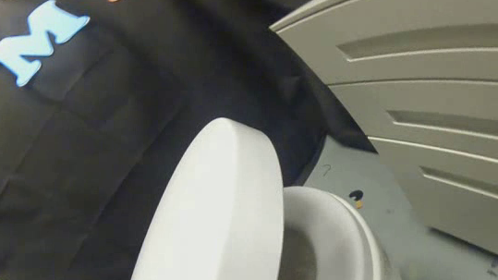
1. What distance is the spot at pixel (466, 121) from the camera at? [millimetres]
244
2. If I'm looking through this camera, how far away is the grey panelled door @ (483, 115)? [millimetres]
217
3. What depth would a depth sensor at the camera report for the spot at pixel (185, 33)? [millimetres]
1010
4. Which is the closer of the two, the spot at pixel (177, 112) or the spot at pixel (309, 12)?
spot at pixel (309, 12)
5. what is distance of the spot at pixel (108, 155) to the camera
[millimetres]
909
